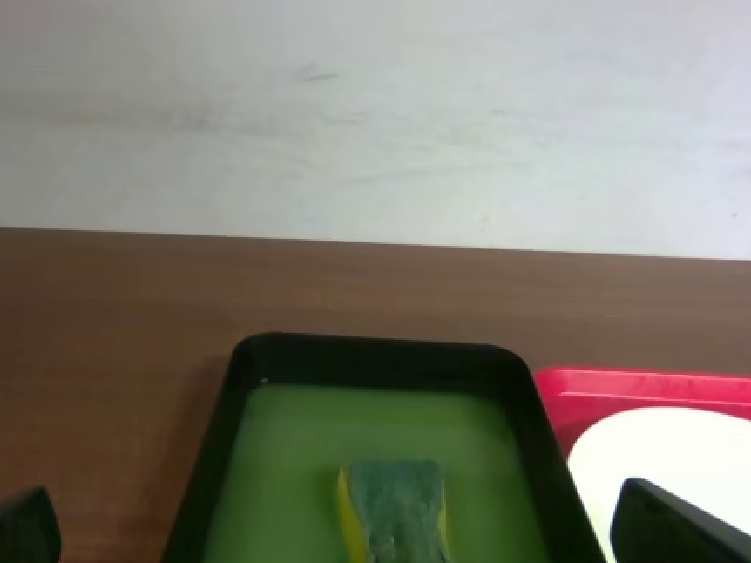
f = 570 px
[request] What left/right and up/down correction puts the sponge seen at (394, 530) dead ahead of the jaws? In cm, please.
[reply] 2.6 cm right / 13.3 cm down
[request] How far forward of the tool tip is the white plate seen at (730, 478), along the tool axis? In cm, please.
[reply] 18.3 cm
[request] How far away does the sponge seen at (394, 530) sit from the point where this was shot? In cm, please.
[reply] 26.1 cm
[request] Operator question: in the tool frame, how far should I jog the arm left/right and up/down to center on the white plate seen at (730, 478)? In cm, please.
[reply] 23.1 cm right / 16.0 cm down
